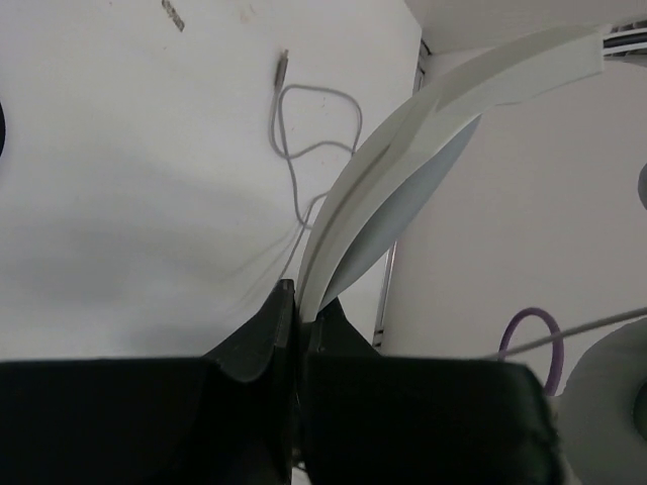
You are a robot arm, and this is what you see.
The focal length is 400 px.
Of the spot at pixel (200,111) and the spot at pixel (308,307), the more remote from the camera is the spot at pixel (200,111).
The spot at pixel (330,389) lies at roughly 0.033 m from the camera.
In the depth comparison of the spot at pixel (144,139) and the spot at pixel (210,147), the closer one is the spot at pixel (144,139).
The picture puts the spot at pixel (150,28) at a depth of 0.375 m.
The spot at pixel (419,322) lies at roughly 0.875 m from the camera.
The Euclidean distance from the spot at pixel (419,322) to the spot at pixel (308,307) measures 0.807 m.
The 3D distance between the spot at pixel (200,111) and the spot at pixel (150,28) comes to 0.089 m.
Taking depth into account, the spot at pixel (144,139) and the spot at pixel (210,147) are 0.080 m apart.
